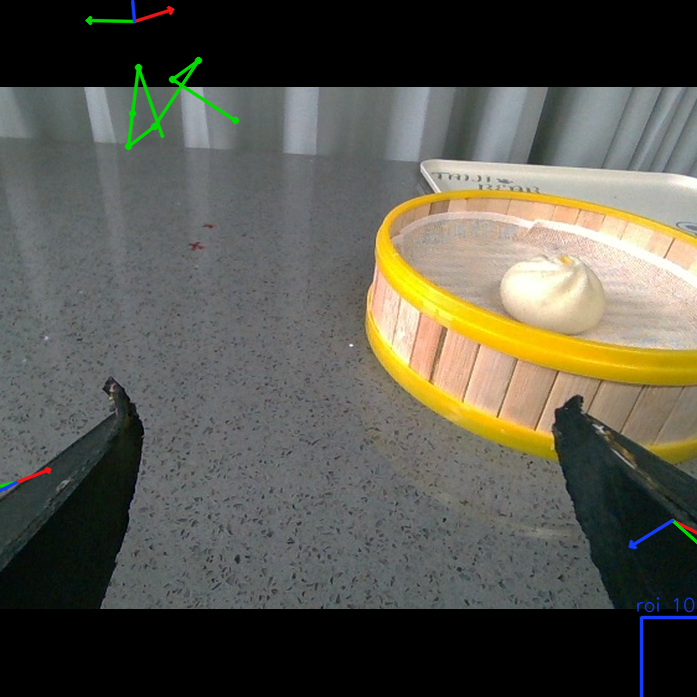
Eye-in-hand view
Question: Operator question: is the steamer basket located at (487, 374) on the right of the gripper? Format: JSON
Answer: {"result": true}

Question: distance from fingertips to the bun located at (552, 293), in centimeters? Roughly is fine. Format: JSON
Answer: {"result_cm": 22}

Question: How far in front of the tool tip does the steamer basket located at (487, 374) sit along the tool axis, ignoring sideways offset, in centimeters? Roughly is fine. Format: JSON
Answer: {"result_cm": 12}

